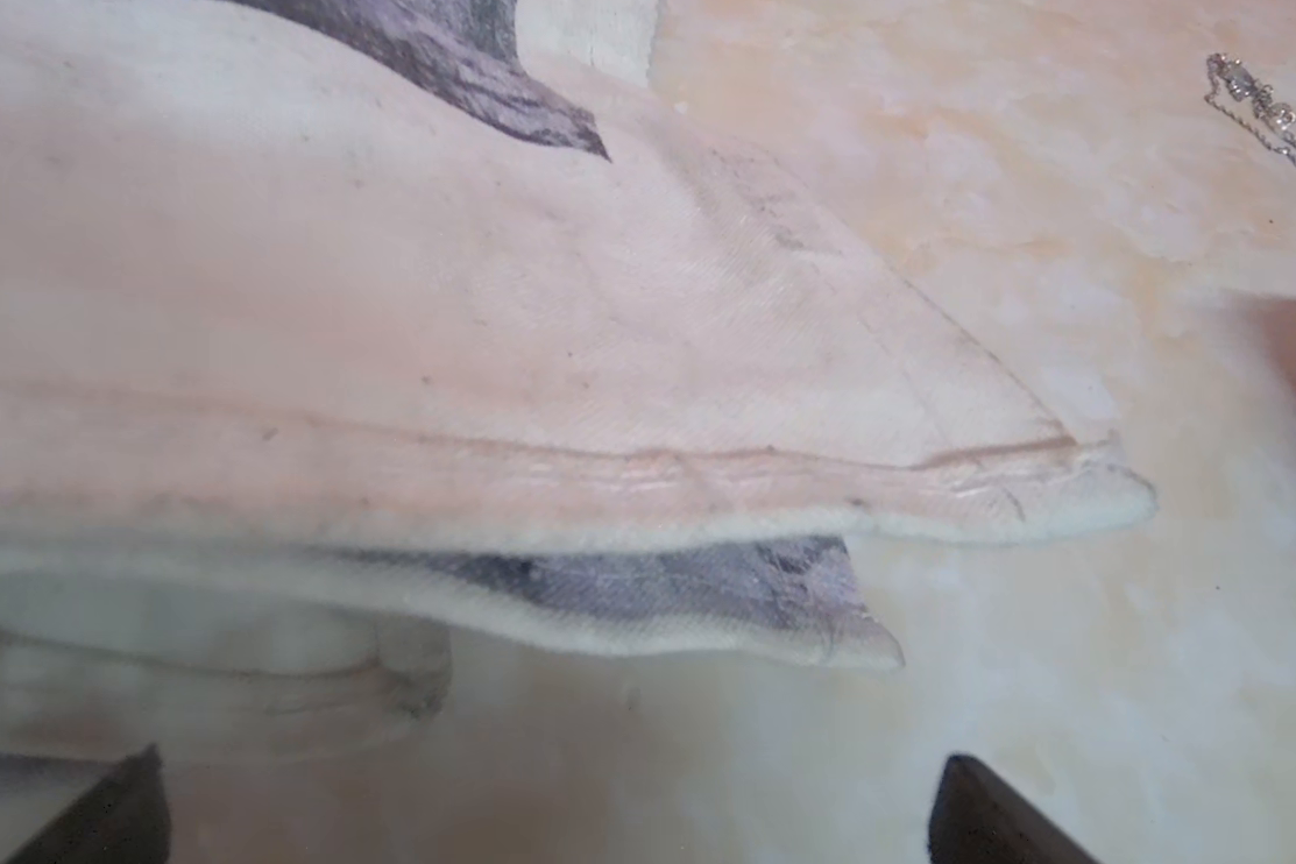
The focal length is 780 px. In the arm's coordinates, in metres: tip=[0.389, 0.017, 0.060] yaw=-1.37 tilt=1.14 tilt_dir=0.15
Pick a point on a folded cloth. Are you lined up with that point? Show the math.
Folded cloth: pixel (176, 291)
Where the gripper would land if lowered straight down: (521, 848)
Gap right in the image ≈ -0.046 m
Gap up in the image ≈ 0.039 m
Image right, in the arm's axes = (cos(yaw), sin(yaw)) = (cos(-1.37), sin(-1.37)) = (0.199, -0.980)
Image up, in the arm's axes = (-sin(yaw), cos(yaw)) = (0.980, 0.199)
Move = gap right · image right + gap up · image up = -0.046 · (0.199, -0.980) + 0.039 · (0.980, 0.199) = (0.029, 0.053) m
New position = tip + move = (0.389, 0.017) + (0.029, 0.053) = (0.418, 0.070) m
Distance to move = √(0.029² + 0.053²) = 0.060 m
Lined up (within 0.02 m)? 0.060 ≥ 0.02, so no
